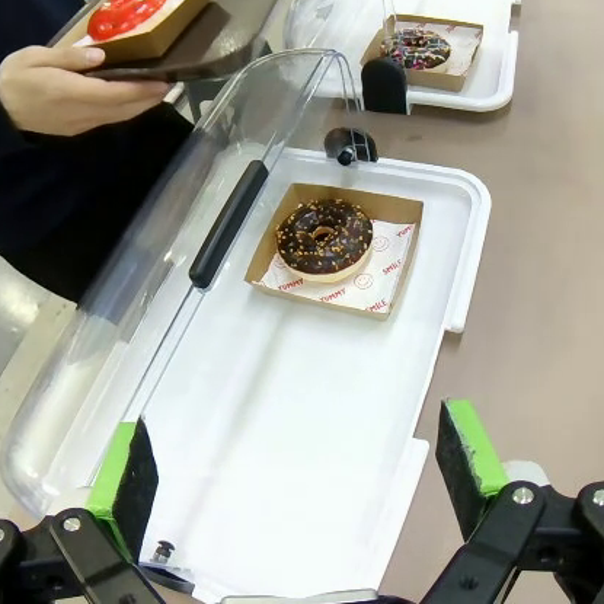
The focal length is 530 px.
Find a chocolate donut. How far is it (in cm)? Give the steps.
Pixel: (326, 236)
Endpoints: (277, 240), (370, 240)
Size in pixels = 370 - 277 = 93 px
Actual size ≈ 8.9 cm
Distance from the camera = focal length × actual size / size in pixels = 530 × 8.9 / 93 = 50.7 cm
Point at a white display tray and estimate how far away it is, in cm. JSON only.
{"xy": [280, 406], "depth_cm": 43.8}
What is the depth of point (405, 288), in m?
0.474
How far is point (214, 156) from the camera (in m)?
0.386
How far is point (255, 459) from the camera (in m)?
0.415
